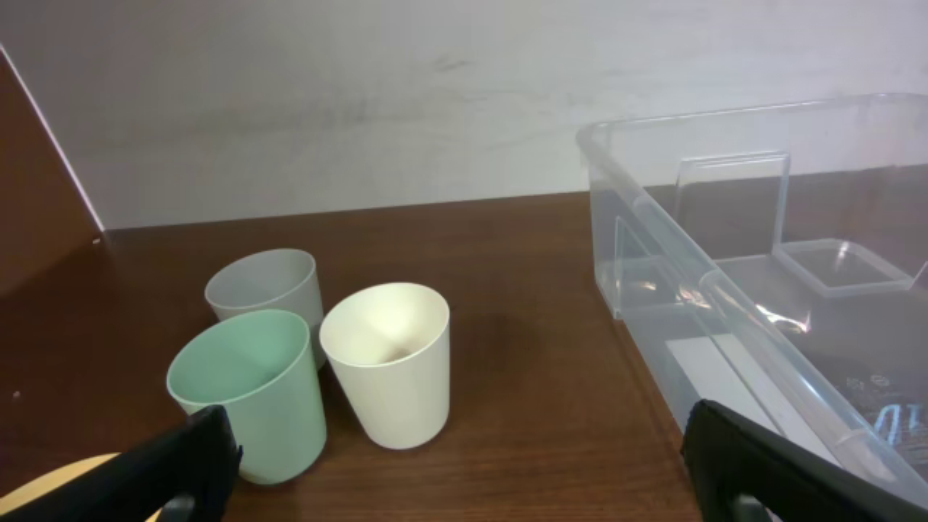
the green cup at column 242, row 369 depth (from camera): 0.301 m
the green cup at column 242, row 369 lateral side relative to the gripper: left
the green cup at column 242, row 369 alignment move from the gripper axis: 0.143 m left and 0.122 m down
